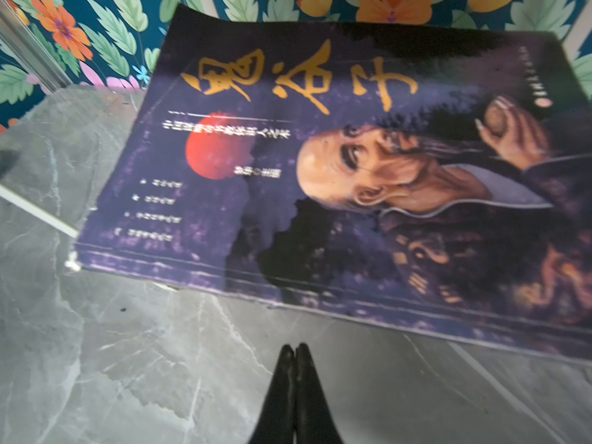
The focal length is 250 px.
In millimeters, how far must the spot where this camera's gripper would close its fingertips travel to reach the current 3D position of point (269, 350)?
89

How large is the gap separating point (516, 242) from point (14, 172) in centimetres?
50.9

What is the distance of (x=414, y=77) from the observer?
12.4 cm

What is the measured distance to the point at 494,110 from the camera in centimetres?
10.9

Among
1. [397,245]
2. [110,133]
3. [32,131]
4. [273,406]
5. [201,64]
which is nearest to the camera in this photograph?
[273,406]

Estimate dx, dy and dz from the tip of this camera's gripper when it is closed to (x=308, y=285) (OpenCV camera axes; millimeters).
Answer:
(7, -27, -8)

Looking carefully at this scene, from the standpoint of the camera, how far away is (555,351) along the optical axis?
0.071 metres

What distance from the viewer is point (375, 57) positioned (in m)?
0.132

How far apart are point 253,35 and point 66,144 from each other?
1.164 ft

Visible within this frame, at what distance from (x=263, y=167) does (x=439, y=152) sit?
0.246 feet

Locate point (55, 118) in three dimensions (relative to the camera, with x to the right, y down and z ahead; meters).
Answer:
(-0.378, -0.153, 0.381)

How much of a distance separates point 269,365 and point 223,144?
137 mm

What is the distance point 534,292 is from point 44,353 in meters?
0.303

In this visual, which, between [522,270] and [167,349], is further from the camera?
[167,349]

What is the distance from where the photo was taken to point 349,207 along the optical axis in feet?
0.327

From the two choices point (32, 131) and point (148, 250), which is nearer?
point (148, 250)

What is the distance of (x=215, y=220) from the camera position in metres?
0.104

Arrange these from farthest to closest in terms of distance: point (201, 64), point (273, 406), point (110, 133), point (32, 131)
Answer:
point (32, 131)
point (110, 133)
point (201, 64)
point (273, 406)

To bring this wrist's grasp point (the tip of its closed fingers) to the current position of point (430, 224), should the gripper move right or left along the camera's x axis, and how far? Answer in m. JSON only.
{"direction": "right", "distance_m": 0.051}

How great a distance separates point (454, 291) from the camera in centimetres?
8.2

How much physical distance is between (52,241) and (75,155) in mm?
134

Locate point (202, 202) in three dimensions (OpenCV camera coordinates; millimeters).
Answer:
(-41, -8, 109)

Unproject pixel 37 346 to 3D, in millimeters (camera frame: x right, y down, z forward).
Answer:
(-205, 93, 199)

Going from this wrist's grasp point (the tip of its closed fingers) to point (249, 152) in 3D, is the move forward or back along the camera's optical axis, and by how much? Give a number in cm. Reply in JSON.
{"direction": "forward", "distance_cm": 2.1}

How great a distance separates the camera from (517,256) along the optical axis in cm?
8.3

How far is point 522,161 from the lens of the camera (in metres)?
0.097

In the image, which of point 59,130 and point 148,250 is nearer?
point 148,250
